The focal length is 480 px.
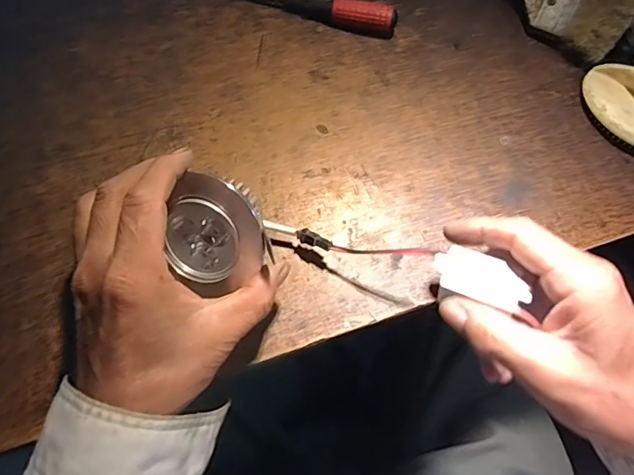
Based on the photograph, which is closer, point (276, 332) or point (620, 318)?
point (620, 318)

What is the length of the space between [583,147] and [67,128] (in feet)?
1.363

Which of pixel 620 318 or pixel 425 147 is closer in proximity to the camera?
pixel 620 318

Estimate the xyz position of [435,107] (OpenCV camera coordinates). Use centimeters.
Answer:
(9.9, -11.1, 39.5)

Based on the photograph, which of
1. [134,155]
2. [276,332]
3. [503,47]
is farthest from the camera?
[503,47]

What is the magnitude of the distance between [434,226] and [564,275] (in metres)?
0.114

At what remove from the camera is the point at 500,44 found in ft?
1.387

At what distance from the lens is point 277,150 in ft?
1.224

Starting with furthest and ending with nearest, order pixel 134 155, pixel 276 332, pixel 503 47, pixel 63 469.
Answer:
pixel 503 47
pixel 134 155
pixel 276 332
pixel 63 469

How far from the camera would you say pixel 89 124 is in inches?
14.51

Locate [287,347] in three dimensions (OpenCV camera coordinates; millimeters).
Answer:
(-19, 68, 324)

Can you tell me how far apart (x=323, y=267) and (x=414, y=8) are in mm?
268

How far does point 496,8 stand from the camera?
1.425ft

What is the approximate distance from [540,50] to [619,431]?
1.047ft

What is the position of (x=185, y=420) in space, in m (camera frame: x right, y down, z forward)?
(-0.070, 0.094, 0.270)

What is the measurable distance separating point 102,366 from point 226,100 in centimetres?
22.4

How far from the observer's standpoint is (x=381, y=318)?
0.334 m

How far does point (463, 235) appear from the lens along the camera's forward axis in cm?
29.5

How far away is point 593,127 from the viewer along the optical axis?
1.304ft

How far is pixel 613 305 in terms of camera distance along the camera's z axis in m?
0.247

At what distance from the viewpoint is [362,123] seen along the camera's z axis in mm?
385

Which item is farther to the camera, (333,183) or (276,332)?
(333,183)

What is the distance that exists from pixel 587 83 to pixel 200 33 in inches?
13.37
